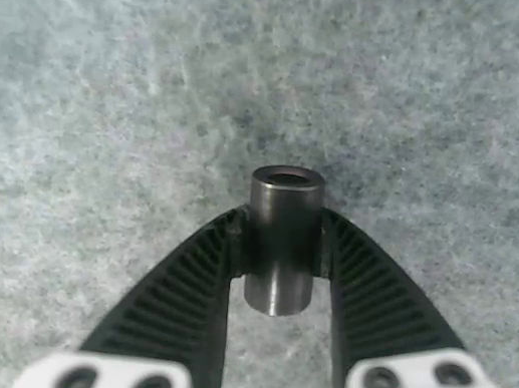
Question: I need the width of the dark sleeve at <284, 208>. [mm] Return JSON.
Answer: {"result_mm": 18}

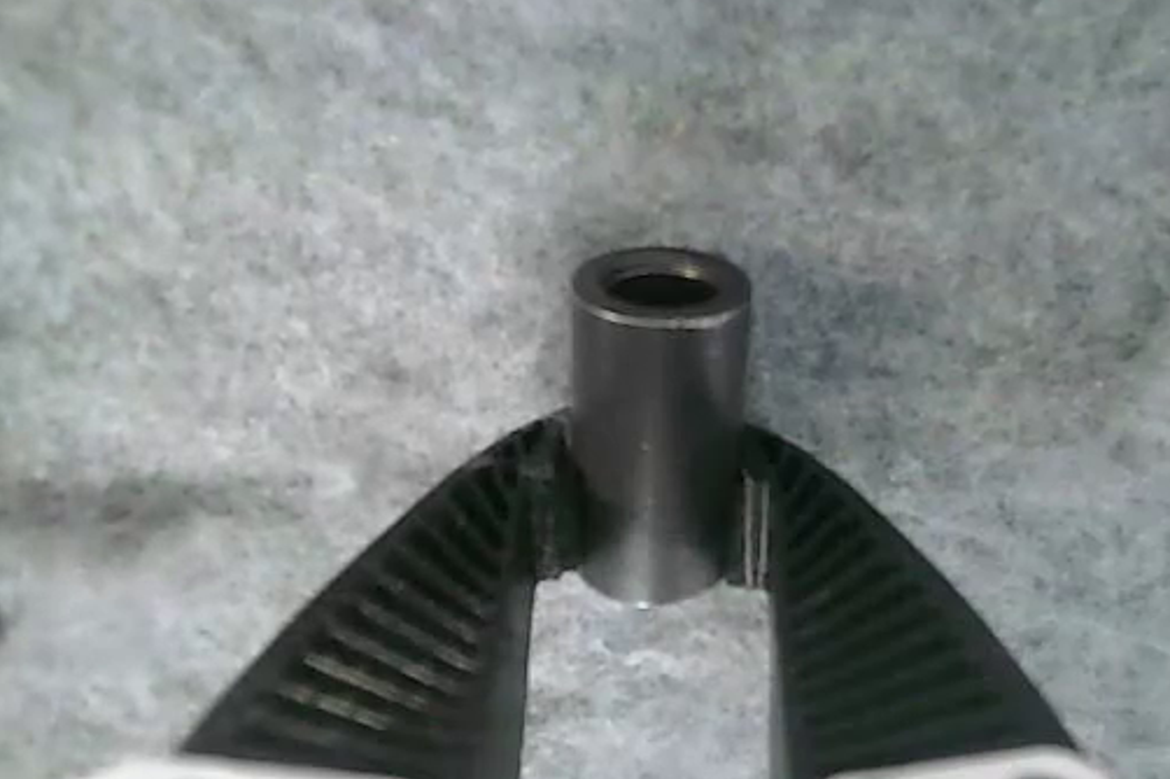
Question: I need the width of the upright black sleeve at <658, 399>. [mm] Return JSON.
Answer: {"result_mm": 18}

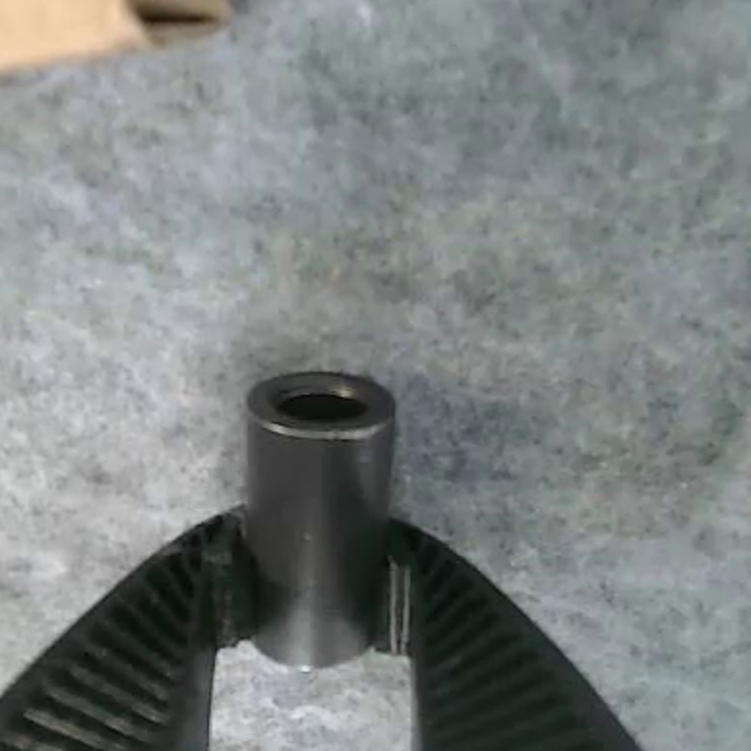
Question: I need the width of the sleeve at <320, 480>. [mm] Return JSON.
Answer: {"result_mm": 18}

